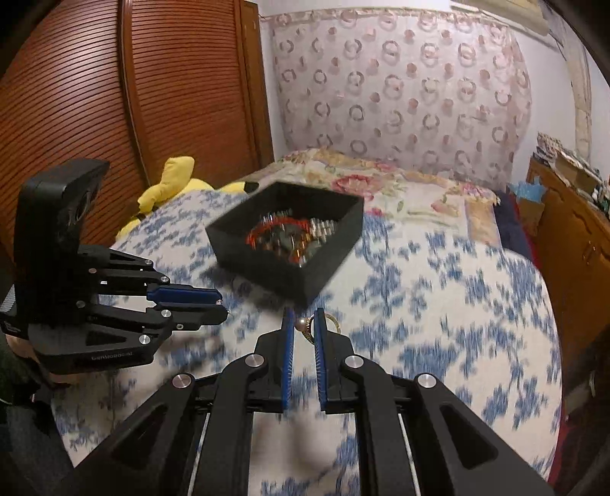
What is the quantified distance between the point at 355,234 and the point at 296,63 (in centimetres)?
223.1

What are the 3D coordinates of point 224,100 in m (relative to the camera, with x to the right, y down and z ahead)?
(-0.425, -0.838, 1.003)

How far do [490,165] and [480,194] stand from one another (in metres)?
0.858

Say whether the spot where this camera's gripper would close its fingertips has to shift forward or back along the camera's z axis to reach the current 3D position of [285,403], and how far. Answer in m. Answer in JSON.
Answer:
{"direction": "back", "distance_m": 0.063}

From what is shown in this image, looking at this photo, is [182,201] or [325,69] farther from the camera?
[325,69]

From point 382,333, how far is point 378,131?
203.2 cm

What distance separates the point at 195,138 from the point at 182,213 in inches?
30.96

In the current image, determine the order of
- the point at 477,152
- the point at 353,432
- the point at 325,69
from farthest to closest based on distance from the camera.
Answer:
the point at 325,69, the point at 477,152, the point at 353,432

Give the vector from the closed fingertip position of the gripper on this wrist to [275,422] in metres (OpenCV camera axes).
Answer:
(-0.022, 0.082, 0.008)

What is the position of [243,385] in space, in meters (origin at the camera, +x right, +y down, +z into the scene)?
(-0.019, 0.041, 0.065)

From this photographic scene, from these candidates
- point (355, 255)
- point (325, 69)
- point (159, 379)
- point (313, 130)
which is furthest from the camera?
point (313, 130)

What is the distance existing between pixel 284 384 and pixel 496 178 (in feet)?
7.355

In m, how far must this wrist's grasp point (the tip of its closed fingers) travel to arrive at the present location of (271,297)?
0.106

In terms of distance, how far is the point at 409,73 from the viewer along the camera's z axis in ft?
4.267

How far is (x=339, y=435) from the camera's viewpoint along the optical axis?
126 mm

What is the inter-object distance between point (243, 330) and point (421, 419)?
176 mm

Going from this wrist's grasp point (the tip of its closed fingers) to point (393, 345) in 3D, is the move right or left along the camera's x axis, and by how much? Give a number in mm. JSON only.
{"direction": "right", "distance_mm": 73}

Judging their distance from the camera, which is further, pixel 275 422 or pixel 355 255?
pixel 355 255

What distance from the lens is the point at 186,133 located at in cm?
88.8

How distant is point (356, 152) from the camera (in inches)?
77.61

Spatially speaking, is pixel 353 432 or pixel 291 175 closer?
pixel 353 432

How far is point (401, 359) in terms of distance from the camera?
16.5 cm

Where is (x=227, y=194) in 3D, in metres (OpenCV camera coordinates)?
(-0.149, -0.122, 0.433)

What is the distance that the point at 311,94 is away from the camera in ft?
5.881

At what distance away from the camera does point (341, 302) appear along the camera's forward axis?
0.217 m

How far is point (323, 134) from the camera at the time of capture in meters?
2.008

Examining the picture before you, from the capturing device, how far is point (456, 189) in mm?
1027
